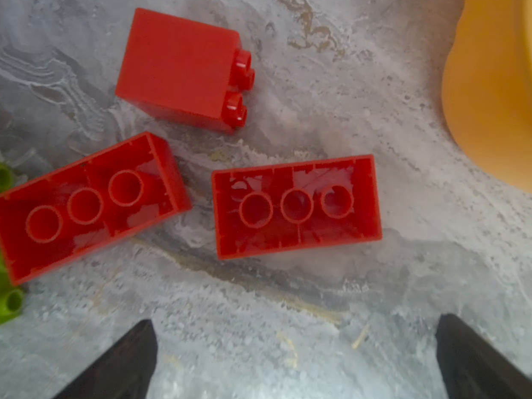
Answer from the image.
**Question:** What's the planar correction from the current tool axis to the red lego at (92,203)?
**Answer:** 8.1 cm left, then 2.5 cm up

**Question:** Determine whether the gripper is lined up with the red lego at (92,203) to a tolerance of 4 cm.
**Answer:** Nope

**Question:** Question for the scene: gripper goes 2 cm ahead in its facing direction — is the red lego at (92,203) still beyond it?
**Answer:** Yep

